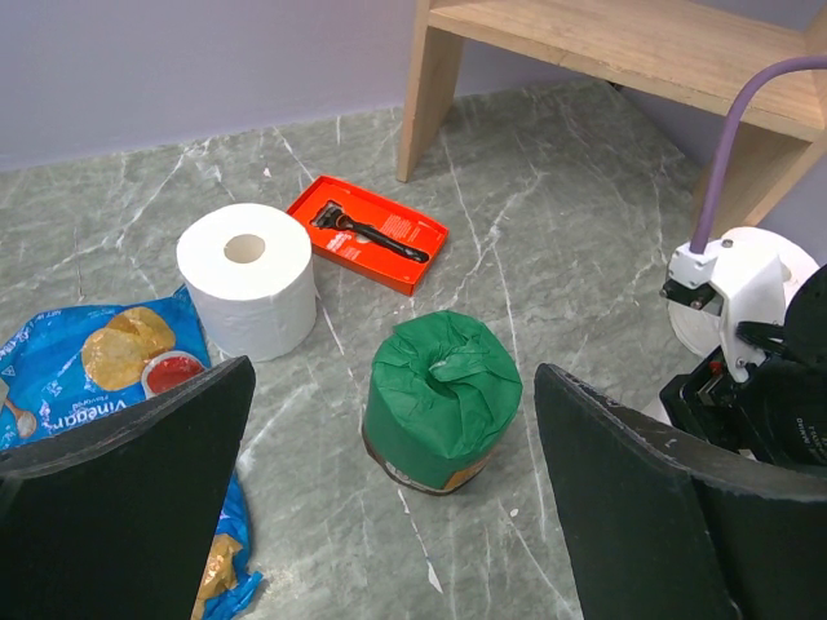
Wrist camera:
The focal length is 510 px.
[request] Would pulling the white paper towel roll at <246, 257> to the left bring it closer to the centre of the photo?
[reply] no
[request] Rotating the image by a full turn, which half holds the blue chip bag at <73, 367>, left or right?
[reply] left
[request] Which way, left or right, would the green canister travel in the picture if someone kicked it straight at the white paper towel roll?
[reply] left
[request] To tow the blue chip bag at <73, 367> closer to the centre of the photo, which side of it should the rope be tied to, left or right?
[reply] right
